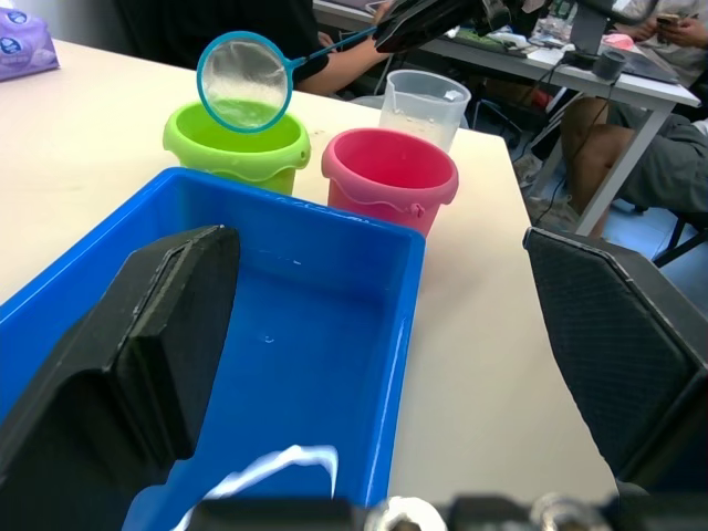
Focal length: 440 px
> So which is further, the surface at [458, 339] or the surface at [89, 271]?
I think the surface at [458, 339].
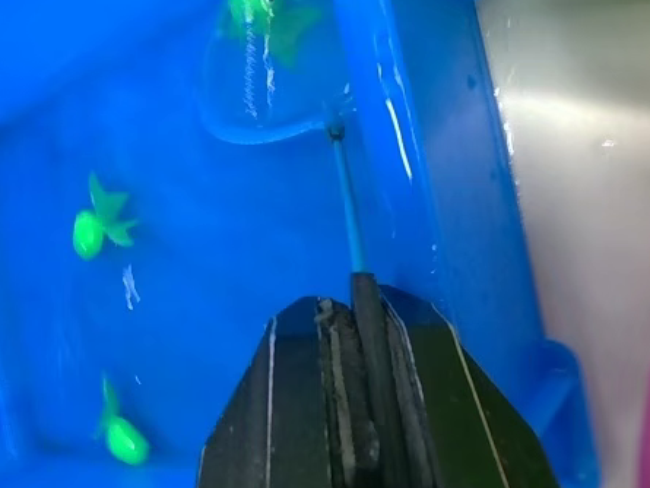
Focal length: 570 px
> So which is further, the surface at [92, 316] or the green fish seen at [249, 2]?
I think the surface at [92, 316].
